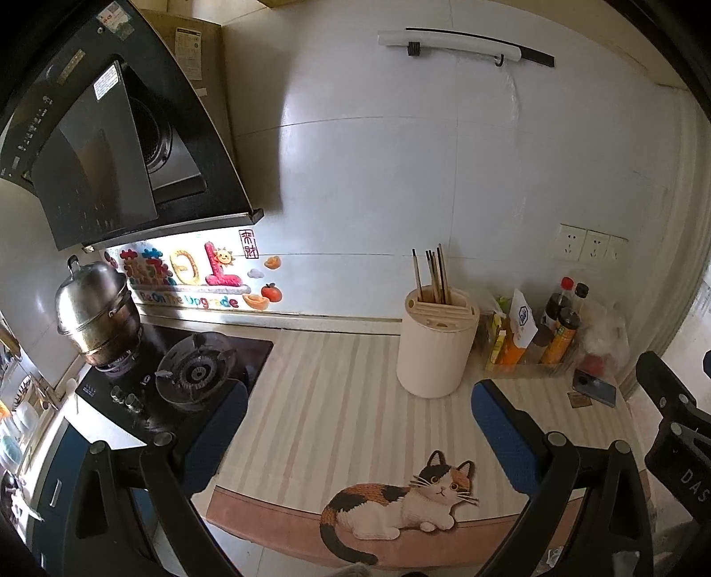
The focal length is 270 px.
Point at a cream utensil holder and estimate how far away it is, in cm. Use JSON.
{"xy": [438, 333], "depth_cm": 42.7}
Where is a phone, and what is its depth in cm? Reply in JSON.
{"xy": [586, 383], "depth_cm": 46.2}
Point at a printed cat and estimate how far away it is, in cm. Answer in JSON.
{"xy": [371, 509], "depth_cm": 32.7}
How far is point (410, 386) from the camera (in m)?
0.524
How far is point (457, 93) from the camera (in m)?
0.354
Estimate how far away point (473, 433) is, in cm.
44.0
